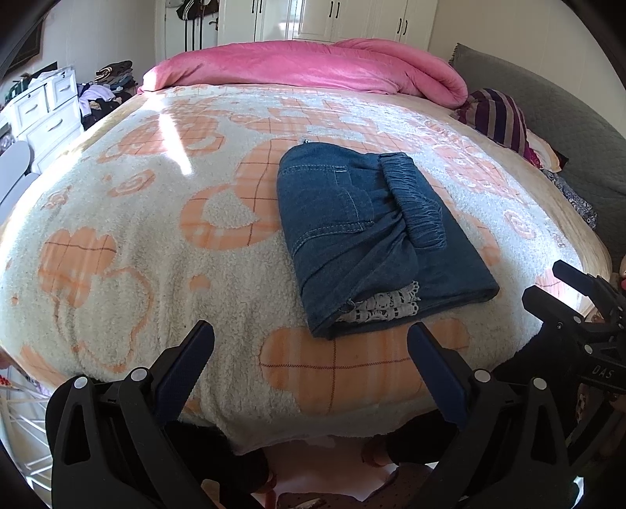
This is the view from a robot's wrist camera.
Query: How far do you reckon the rolled pink duvet at (313,71) is from the blue denim pants at (364,231)? Use millimetres.
Result: 835 mm
Query: how far away is the rolled pink duvet at (313,71) from the camera in this shot
Use millimetres.
Result: 675 mm
Query: Between the spot at pixel (434,347) and the spot at pixel (309,186), what's the distance? Use millimetres.
Result: 156 mm
Query: What's the straight distance from the spot at pixel (145,333) over to the spot at pixel (419,406)? Use millimetres.
Result: 229 mm
